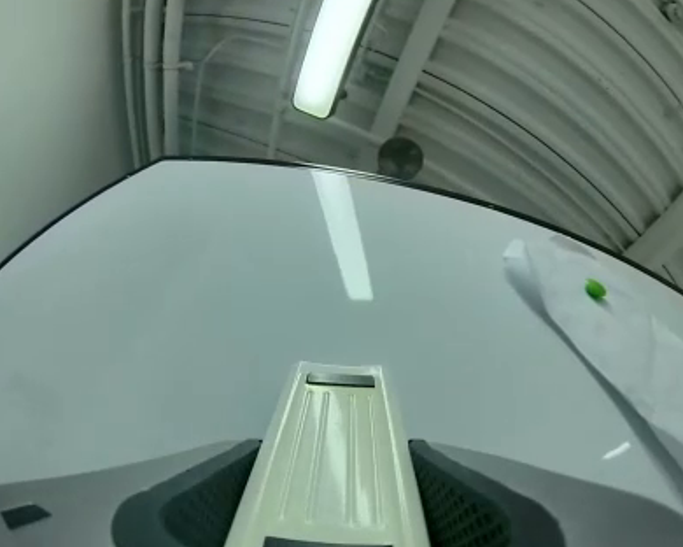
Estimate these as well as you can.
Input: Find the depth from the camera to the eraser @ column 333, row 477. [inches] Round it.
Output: 3 in.
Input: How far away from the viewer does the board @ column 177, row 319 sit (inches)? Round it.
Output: 7 in.
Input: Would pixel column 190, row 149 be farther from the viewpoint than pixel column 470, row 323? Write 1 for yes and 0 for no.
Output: 1
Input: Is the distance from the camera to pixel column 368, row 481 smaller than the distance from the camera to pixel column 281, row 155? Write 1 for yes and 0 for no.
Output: 1
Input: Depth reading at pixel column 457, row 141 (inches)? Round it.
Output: 54 in.
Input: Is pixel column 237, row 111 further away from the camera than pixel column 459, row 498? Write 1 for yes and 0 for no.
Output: 1
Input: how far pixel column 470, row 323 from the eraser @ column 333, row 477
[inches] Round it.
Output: 6 in.
